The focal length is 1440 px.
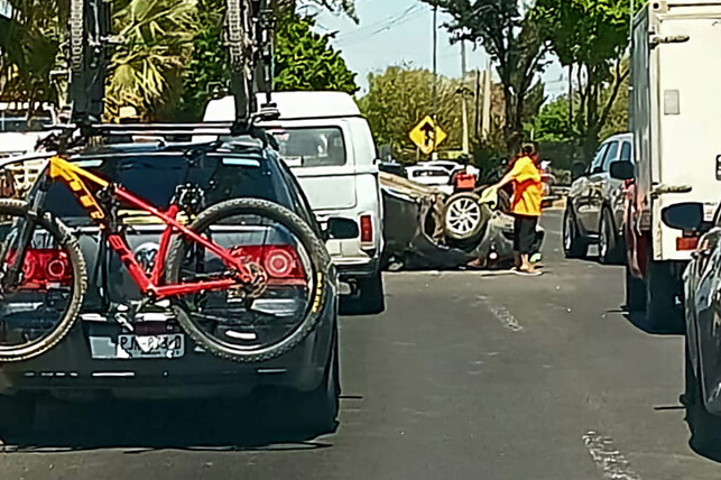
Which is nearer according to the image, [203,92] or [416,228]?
[416,228]

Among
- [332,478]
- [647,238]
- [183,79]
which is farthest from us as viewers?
[183,79]

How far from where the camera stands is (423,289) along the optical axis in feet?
54.4

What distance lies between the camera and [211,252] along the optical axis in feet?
24.9

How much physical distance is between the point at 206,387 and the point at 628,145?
11567mm

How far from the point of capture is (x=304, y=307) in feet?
25.0

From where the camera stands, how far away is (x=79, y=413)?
28.9 feet

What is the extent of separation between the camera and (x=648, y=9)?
40.3ft

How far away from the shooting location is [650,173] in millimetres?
12371

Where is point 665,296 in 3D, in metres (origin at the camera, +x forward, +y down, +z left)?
(12.82, 0.50, -2.72)

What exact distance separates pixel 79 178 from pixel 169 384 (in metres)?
1.20

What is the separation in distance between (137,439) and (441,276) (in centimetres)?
1034

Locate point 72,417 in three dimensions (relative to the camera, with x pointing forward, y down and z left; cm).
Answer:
(870, 108, 175)

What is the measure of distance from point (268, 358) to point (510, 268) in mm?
11807

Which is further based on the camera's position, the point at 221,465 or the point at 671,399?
the point at 671,399

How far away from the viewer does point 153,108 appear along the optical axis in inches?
949

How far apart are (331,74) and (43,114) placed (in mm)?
22912

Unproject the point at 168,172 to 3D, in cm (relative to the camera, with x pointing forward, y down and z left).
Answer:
(824, -39, 110)

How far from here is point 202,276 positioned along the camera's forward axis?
7620 mm

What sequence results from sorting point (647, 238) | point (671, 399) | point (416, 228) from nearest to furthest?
point (671, 399), point (647, 238), point (416, 228)

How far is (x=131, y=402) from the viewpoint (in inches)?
353

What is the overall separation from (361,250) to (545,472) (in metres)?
6.53

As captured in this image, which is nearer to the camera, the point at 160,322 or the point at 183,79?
the point at 160,322
